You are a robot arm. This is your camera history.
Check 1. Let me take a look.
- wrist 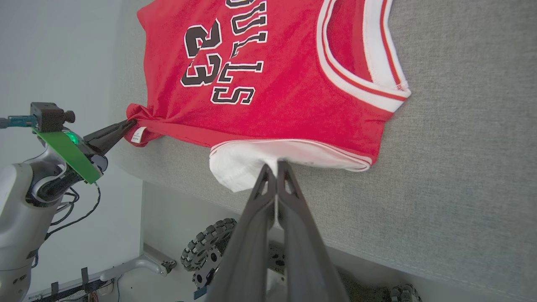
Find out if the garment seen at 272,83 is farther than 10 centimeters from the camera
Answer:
Yes.
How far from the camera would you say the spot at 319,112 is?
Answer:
~21.5 centimeters.
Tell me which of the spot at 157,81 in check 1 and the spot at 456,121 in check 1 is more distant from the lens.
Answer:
The spot at 157,81 in check 1.
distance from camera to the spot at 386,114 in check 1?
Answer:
~17.9 centimeters.
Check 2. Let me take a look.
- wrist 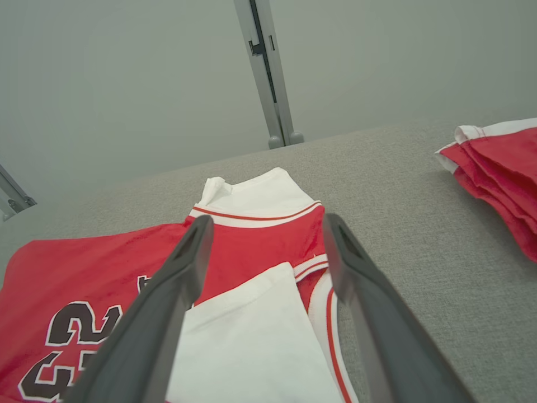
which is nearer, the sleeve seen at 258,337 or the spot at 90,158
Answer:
The sleeve seen at 258,337.
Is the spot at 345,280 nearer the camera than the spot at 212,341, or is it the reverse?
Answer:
The spot at 345,280.
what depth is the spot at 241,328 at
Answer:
~21.9 centimeters.
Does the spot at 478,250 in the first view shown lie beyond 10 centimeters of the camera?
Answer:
Yes.
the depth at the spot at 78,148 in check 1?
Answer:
~29.7 centimeters.
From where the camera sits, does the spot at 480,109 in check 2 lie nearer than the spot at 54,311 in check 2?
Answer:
No.
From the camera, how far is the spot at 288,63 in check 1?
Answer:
~22.8 centimeters.
